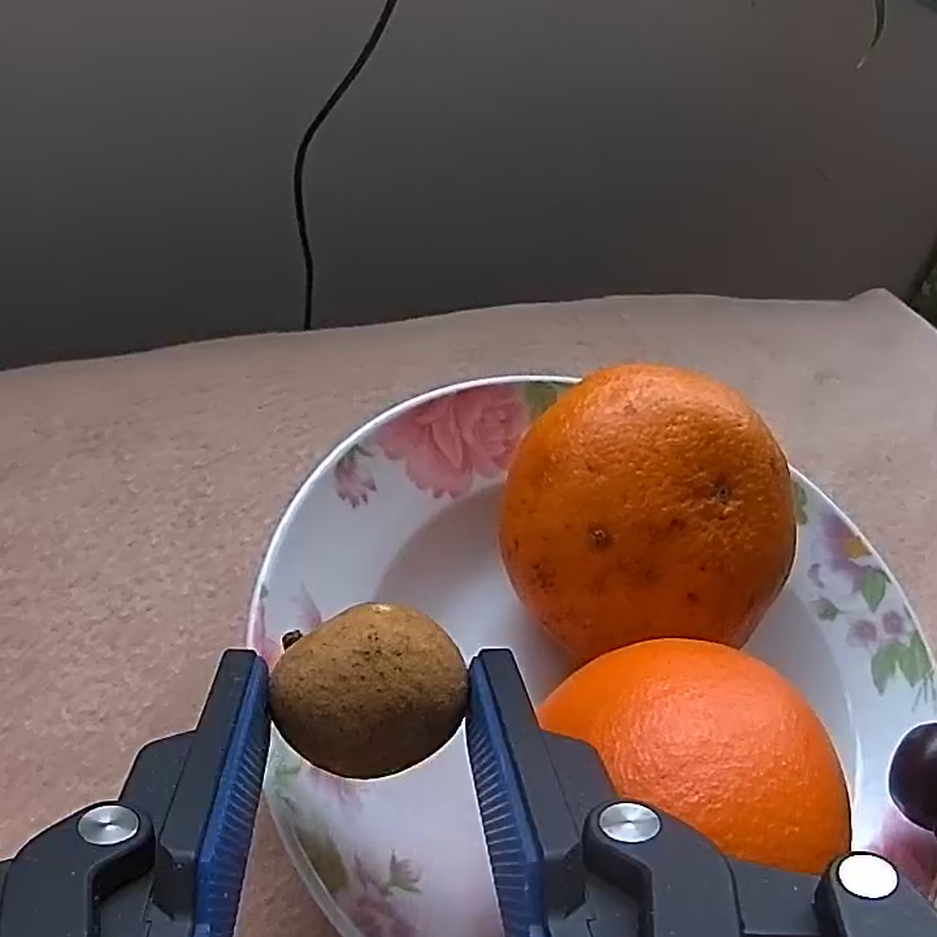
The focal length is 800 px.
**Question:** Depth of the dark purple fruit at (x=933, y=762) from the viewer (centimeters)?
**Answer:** Looks like 12.7cm.

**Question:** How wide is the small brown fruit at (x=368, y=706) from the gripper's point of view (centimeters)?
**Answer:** I'd put it at 2.9cm.

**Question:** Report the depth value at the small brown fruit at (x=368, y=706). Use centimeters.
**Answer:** 10.9cm, roughly.

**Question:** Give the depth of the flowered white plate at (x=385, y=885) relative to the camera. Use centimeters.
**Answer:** 12.9cm, roughly.

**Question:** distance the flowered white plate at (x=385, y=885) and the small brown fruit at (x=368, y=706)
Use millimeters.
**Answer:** About 45mm.

